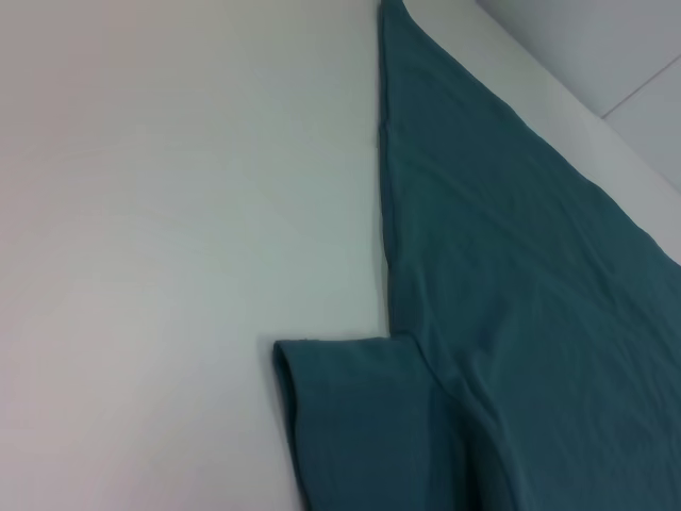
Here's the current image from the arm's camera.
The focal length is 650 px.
> From where the camera sits, does point [615, 439] lie nearer than point [235, 240]? Answer yes or no.
No
> If I'm looking through this camera, how far away is point [458, 144]?
51.8 centimeters
> Pick the nearer of point [367, 432] and point [252, 44].
Point [367, 432]
> please estimate depth for point [336, 270]
30.6 centimeters
